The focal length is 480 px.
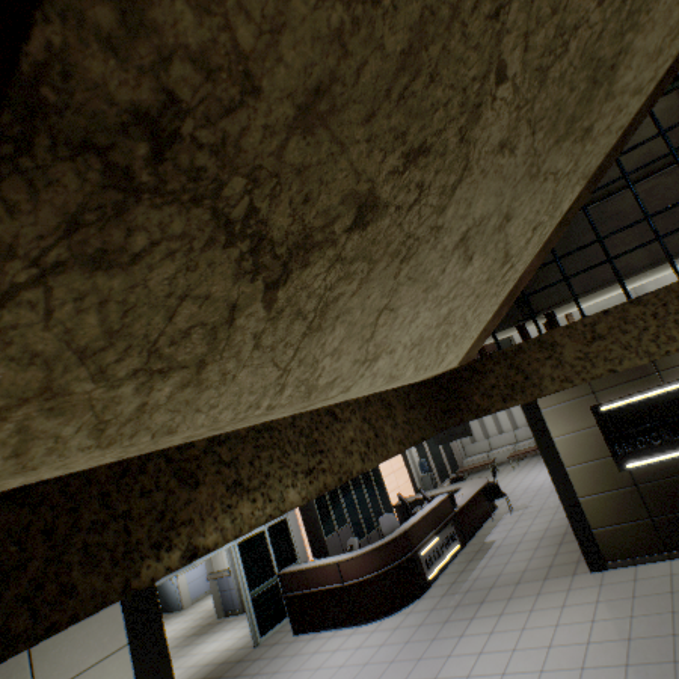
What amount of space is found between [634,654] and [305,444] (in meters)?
6.04

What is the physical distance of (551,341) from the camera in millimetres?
2414

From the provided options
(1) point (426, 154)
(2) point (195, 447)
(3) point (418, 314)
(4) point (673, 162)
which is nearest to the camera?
(1) point (426, 154)

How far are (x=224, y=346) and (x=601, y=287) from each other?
7.52 ft

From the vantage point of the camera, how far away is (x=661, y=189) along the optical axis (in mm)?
2365

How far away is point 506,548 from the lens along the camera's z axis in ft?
34.6

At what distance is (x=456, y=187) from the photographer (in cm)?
132

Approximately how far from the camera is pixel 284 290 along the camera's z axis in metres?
1.08

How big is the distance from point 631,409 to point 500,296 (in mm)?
6457

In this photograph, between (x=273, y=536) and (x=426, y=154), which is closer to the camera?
(x=426, y=154)

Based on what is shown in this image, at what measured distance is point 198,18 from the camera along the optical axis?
0.58 m

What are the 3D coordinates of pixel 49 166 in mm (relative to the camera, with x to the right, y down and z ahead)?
(-348, -211, 597)

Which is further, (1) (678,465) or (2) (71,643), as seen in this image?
(1) (678,465)

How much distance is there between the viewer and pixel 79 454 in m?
0.99

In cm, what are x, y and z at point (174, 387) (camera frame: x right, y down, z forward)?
(-34, 9, 105)

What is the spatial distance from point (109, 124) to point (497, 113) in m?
0.99

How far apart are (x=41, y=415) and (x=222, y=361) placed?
1.13 feet

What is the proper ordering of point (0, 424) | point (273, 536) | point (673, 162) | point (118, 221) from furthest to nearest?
point (273, 536)
point (673, 162)
point (0, 424)
point (118, 221)

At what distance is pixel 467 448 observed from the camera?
21.3 m

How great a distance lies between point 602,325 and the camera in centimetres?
227

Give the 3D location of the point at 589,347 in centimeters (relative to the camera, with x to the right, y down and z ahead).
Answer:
(124, 4, 231)

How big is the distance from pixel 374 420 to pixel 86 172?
178 centimetres

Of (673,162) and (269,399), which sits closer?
(269,399)
